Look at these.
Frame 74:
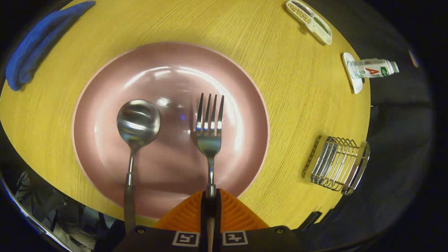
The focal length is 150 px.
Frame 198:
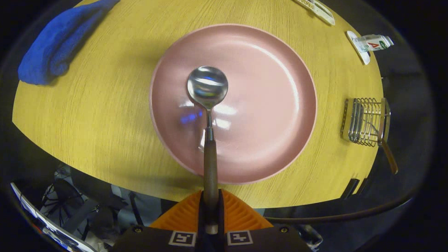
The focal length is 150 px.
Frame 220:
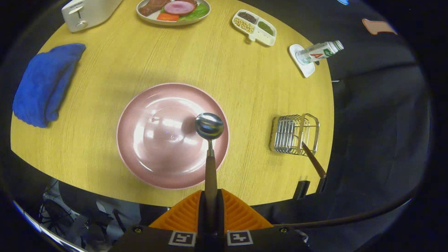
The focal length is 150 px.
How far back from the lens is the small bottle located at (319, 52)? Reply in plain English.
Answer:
From where the picture was taken, the small bottle located at (319, 52) is about 37.6 cm away.
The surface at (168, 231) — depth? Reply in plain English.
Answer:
Along the camera's viewing axis, the surface at (168, 231) is 6.1 cm out.
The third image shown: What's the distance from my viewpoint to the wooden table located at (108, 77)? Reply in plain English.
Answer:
Measured from the camera, the wooden table located at (108, 77) is 22.2 cm away.
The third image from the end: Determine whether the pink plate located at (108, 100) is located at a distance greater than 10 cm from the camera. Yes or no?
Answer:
Yes.
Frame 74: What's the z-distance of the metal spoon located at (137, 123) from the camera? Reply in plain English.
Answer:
The range from the camera to the metal spoon located at (137, 123) is 11.9 cm.
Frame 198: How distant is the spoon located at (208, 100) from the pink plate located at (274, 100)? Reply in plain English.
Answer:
Measured in 3D, the distance from the pink plate located at (274, 100) to the spoon located at (208, 100) is 9.0 cm.
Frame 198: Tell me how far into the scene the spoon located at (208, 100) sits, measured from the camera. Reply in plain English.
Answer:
The estimated depth of the spoon located at (208, 100) from the camera is 15.8 cm.
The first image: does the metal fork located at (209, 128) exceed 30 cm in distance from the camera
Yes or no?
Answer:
No.
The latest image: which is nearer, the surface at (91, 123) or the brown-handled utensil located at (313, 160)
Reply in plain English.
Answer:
Between the surface at (91, 123) and the brown-handled utensil located at (313, 160), the lens is nearest to the surface at (91, 123).
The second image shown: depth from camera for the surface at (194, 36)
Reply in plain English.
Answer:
Measured from the camera, the surface at (194, 36) is 13.9 cm away.
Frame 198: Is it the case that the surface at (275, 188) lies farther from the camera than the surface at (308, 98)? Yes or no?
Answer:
Yes.
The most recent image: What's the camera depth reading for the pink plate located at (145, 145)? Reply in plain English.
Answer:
The estimated depth of the pink plate located at (145, 145) from the camera is 24.4 cm.
